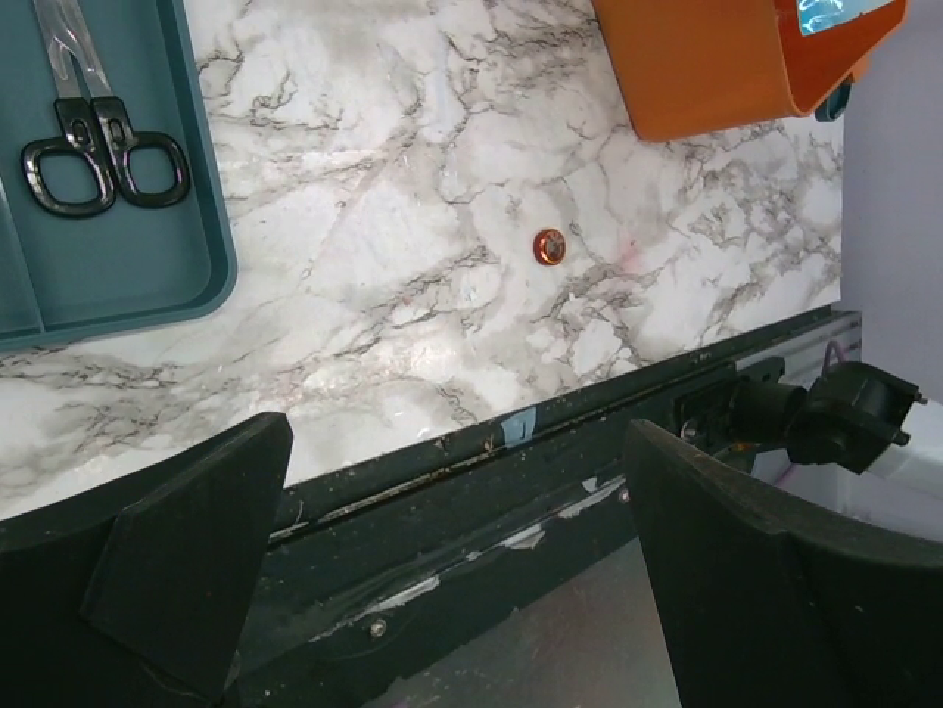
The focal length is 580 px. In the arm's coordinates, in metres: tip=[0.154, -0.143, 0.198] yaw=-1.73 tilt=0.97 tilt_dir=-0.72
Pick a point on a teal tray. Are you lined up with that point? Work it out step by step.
Teal tray: pixel (125, 269)
Spot straight below the gripper: (242, 368)
Gap right in the image: about -0.050 m
Gap up in the image: about 0.049 m
Image right, in the arm's axes = (cos(yaw), sin(yaw)) = (cos(-1.73), sin(-1.73)) = (-0.159, -0.987)
Image up, in the arm's axes = (-sin(yaw), cos(yaw)) = (0.987, -0.159)
Move = gap right * image right + gap up * image up = -0.050 * (-0.159, -0.987) + 0.049 * (0.987, -0.159) = (0.056, 0.042) m
New position = tip + move = (0.154, -0.143) + (0.056, 0.042) = (0.210, -0.101) m
Distance to move = sqrt(0.056^2 + 0.042^2) = 0.070 m
Lined up (within 0.02 m)? 0.070 >= 0.02, so no
